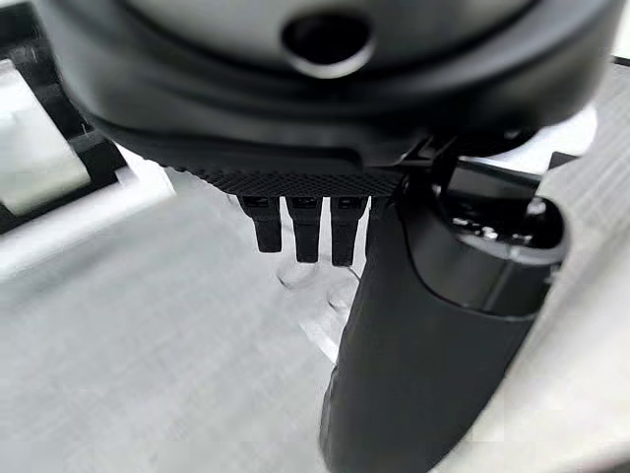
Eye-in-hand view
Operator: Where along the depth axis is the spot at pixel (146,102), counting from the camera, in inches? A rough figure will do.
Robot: The spot at pixel (146,102) sits 2 in from the camera.
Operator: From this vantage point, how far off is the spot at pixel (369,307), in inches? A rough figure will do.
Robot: Along the camera's viewing axis, the spot at pixel (369,307) is 3 in out.
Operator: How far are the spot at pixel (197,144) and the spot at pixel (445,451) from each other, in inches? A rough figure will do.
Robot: The spot at pixel (197,144) and the spot at pixel (445,451) are 4 in apart.
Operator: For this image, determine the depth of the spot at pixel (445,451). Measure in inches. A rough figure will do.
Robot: Along the camera's viewing axis, the spot at pixel (445,451) is 3 in out.
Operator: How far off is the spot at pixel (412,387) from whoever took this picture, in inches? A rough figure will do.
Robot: The estimated depth of the spot at pixel (412,387) from the camera is 3 in.
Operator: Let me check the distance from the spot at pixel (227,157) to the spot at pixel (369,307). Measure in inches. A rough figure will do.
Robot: Straight-line distance, the spot at pixel (227,157) to the spot at pixel (369,307): 2 in.
